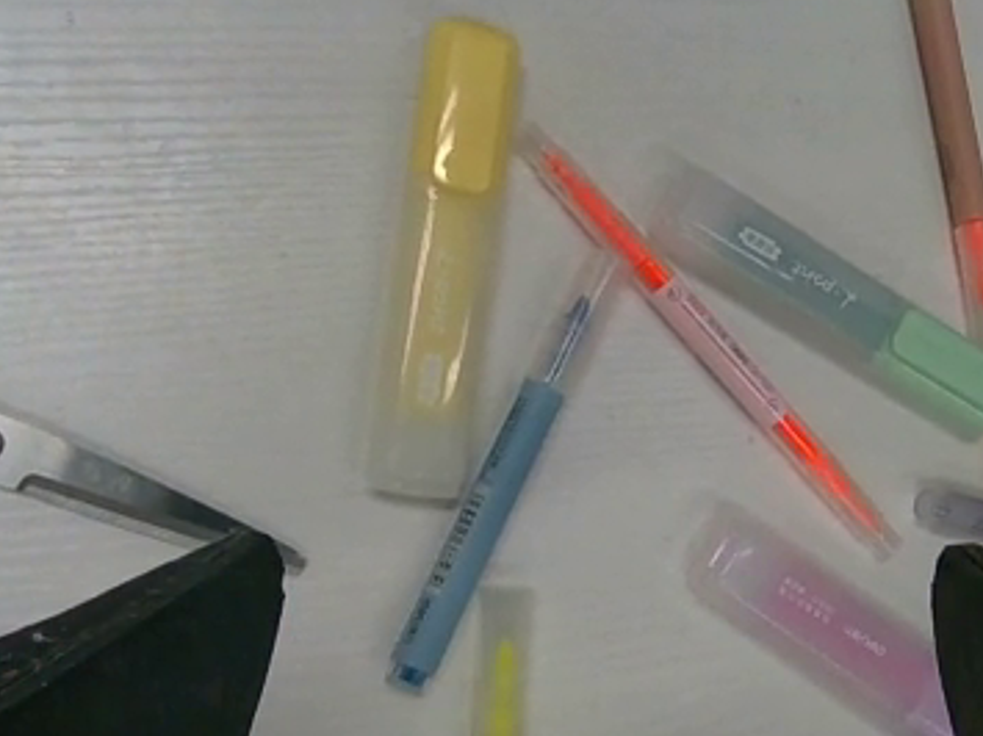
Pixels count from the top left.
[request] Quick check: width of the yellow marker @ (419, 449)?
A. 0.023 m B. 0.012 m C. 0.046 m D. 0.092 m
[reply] A.
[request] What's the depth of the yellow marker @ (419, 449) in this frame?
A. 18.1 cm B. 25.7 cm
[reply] B.
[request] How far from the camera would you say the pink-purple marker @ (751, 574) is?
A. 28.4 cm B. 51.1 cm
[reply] A.
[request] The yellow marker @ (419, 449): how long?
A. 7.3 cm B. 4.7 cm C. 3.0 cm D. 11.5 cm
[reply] D.
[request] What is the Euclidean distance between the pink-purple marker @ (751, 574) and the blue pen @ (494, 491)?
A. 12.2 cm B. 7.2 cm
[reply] B.
